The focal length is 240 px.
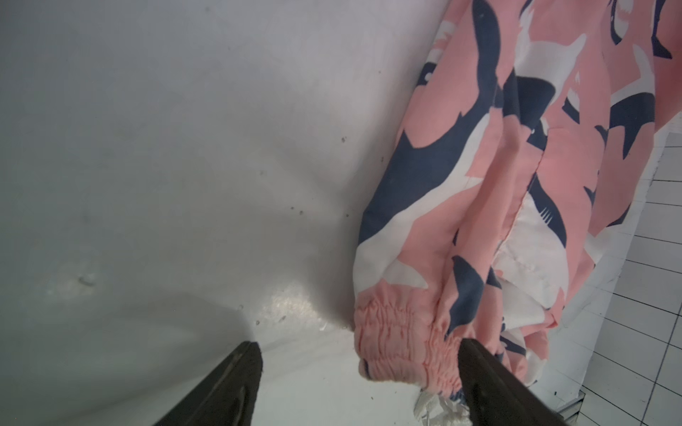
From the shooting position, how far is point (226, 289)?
0.312ft

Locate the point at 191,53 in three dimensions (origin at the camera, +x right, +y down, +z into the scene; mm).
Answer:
(-49, -47, 75)

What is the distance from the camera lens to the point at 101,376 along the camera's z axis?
0.260 feet

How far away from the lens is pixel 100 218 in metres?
0.07

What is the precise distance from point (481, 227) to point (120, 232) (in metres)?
0.14

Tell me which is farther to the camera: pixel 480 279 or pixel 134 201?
pixel 480 279

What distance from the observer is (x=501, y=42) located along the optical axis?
0.11 m

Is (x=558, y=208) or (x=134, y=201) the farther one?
(x=558, y=208)

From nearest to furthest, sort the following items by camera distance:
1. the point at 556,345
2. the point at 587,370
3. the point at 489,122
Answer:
1. the point at 489,122
2. the point at 556,345
3. the point at 587,370

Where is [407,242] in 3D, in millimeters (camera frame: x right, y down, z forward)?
(29, 14, 113)

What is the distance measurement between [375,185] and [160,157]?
90mm

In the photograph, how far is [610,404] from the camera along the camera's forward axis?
0.52m

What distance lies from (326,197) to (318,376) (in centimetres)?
9.3

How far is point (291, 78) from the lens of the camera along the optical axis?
3.65 inches

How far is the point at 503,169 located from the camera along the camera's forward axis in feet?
0.41

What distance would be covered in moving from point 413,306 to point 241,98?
10.5cm

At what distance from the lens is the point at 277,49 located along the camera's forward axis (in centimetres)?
8.8

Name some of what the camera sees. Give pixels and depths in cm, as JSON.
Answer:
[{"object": "gathered waistband", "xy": [398, 331], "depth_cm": 10.5}]
